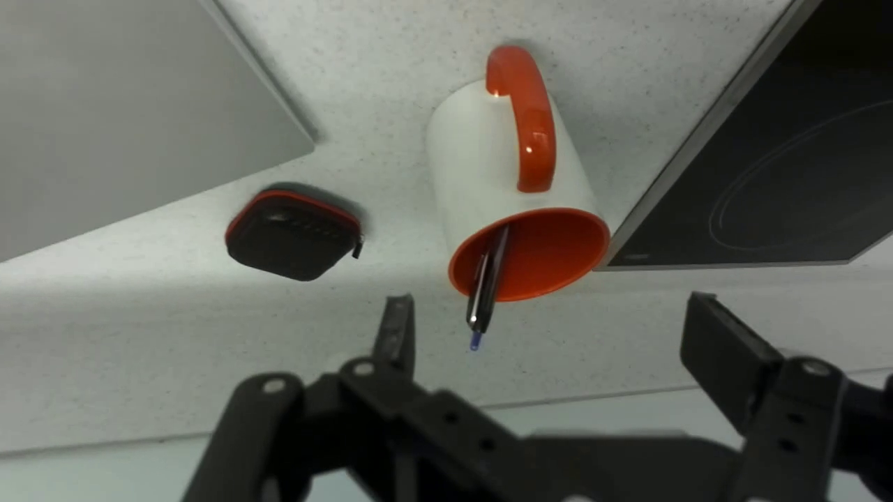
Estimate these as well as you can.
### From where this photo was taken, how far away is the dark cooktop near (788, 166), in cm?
about 38.4 cm

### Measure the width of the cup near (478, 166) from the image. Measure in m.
about 0.075 m

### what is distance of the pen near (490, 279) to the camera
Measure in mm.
about 272 mm

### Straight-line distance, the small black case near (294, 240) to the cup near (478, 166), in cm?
about 14.2 cm

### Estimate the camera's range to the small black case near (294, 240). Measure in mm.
about 325 mm

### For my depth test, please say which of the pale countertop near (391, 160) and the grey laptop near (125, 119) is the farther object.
the pale countertop

